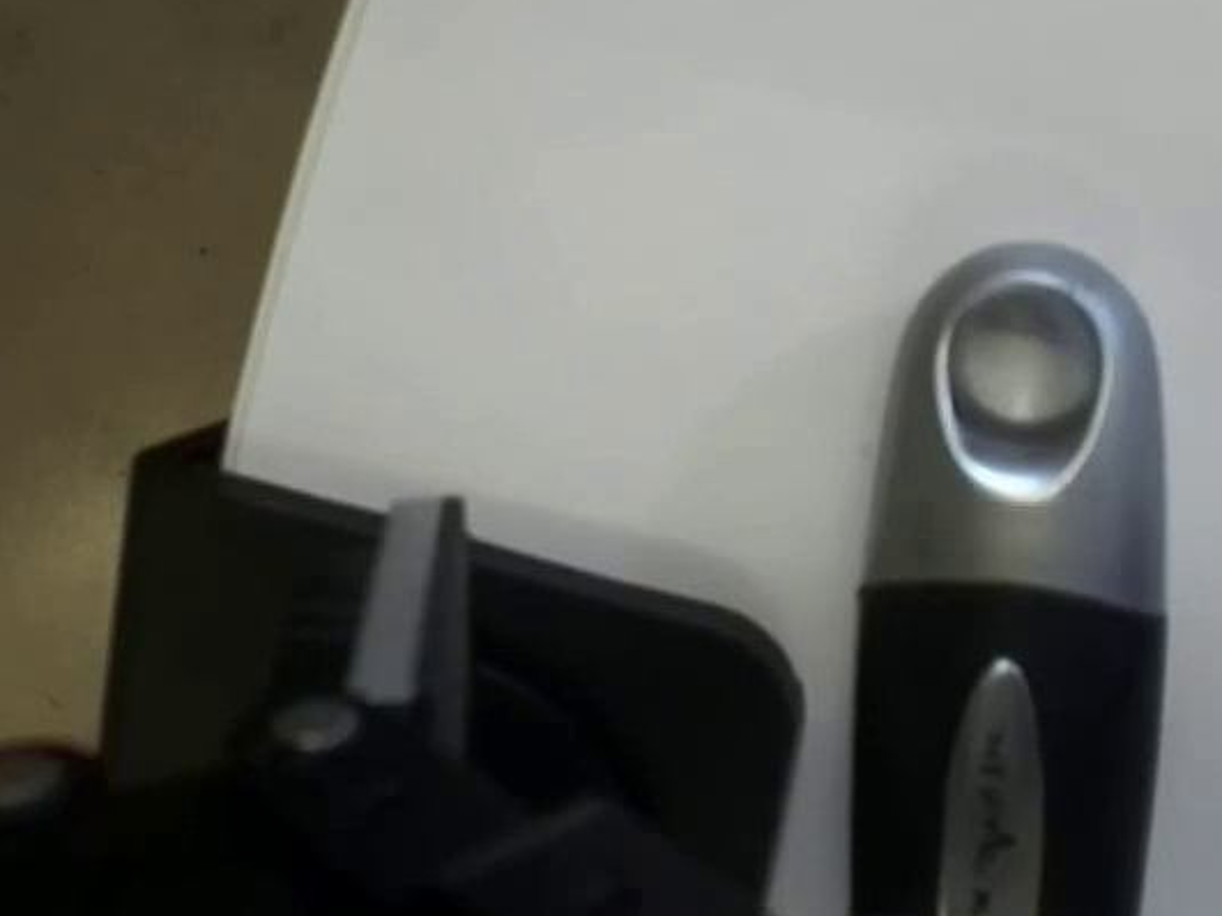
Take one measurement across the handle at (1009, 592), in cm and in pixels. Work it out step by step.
True size ~ 2.9 cm
Edges: (859, 587), (1165, 599)
Apparent size = sqrt((1165 - 859)**2 + (599 - 587)**2) = 306 px
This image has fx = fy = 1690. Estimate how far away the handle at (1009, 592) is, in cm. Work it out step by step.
Distance = focal length * true size / apparent size = 1690 * 2.9 / 306 = 16.0 cm
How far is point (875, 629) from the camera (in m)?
0.169
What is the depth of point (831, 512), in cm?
18.2
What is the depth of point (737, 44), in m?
0.179
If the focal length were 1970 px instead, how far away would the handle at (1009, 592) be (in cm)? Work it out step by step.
Distance = focal length * true size / apparent size = 1970 * 2.9 / 306 = 18.7 cm
